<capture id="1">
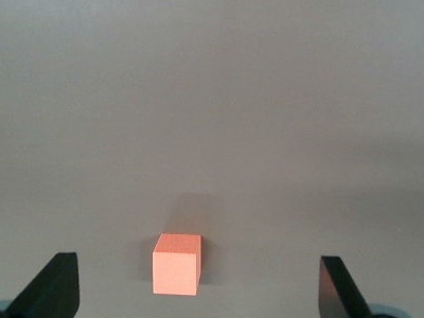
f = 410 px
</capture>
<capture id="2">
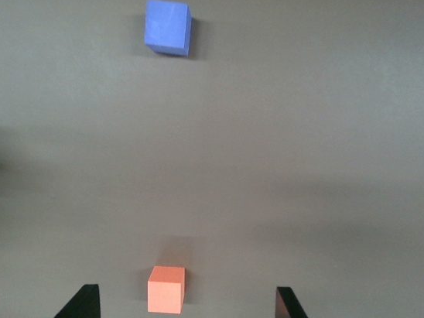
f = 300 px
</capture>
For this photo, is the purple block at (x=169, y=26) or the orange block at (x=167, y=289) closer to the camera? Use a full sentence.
Between the purple block at (x=169, y=26) and the orange block at (x=167, y=289), the one closer to the camera is the purple block.

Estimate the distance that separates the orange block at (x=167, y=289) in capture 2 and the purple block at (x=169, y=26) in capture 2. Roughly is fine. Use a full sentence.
The purple block at (x=169, y=26) in capture 2 lies at a distance from the orange block at (x=167, y=289) in capture 2 of about 17 inches.

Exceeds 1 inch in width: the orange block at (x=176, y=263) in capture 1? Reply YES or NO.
YES.

